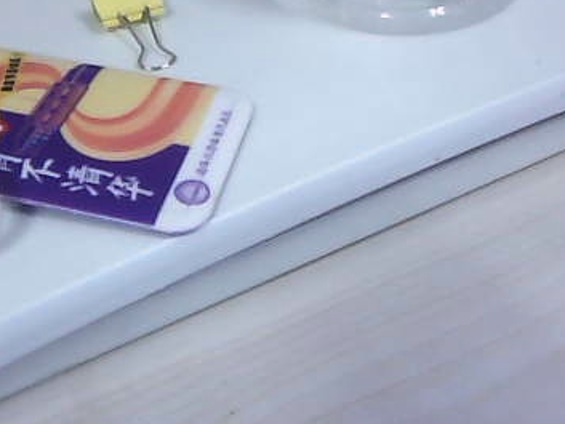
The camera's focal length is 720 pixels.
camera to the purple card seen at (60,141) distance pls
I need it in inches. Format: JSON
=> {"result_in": 8.6}
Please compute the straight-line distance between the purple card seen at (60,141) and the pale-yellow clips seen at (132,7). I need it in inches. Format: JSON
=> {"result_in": 3.3}
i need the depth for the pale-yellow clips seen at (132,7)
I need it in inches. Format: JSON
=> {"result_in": 11.0}
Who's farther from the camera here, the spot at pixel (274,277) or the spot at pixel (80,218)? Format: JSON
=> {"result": "spot at pixel (274,277)"}
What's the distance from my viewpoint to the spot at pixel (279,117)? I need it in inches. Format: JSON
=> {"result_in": 9.4}
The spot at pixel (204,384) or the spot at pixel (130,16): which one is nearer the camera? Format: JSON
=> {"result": "spot at pixel (204,384)"}
